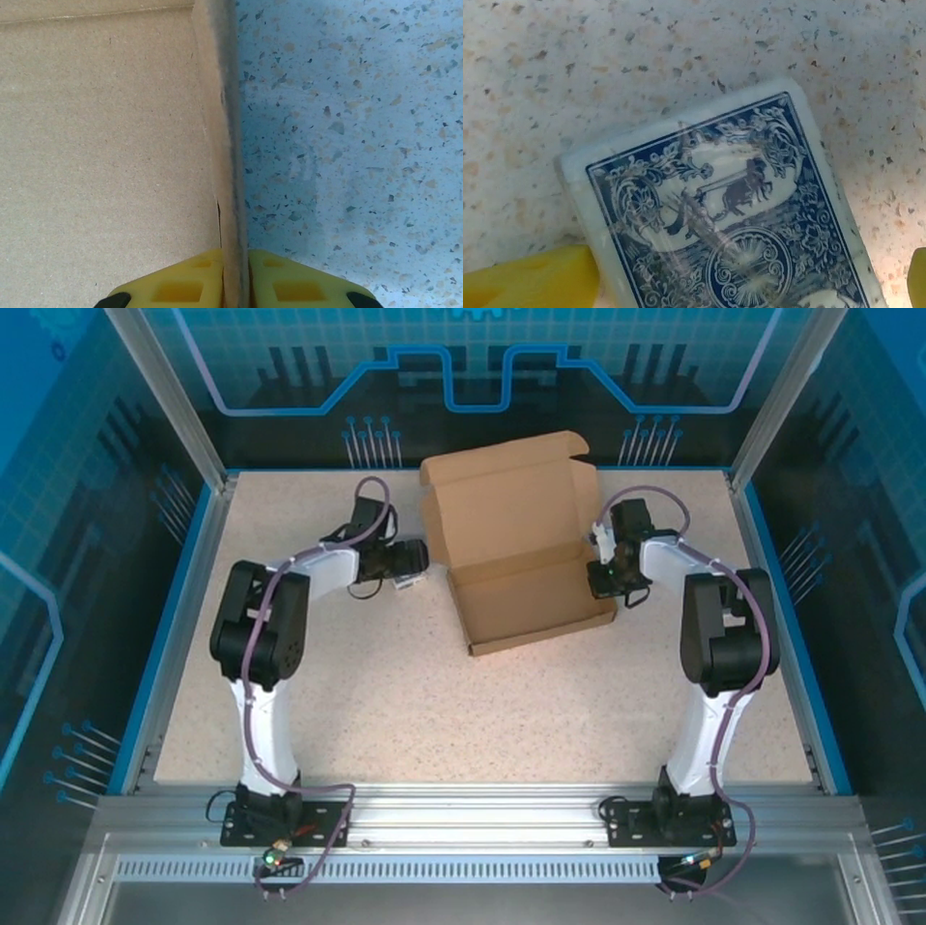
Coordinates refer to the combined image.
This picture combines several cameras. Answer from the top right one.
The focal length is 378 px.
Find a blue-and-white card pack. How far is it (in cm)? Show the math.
Location: (728, 235)
Endpoints: (616, 302), (849, 211)
Size in pixels = sqrt((849 - 616)**2 + (302 - 211)**2) = 250 px
Actual size ~ 6.3 cm
Depth = focal length * actual size / size in pixels = 378 * 6.3 / 250 = 9.5 cm
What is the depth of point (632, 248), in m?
0.088
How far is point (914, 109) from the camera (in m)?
0.136
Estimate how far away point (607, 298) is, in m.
0.103
